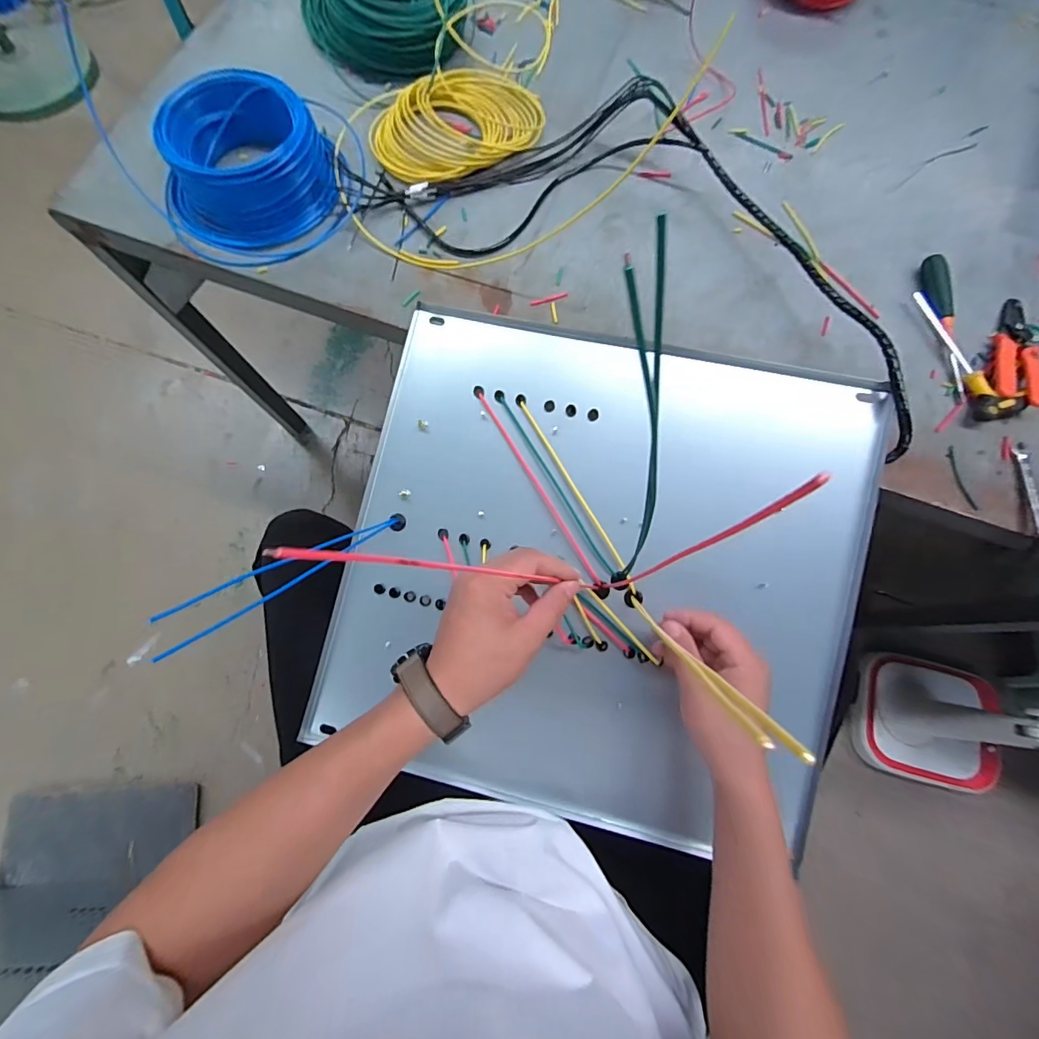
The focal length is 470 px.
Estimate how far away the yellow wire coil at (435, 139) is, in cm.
62.4
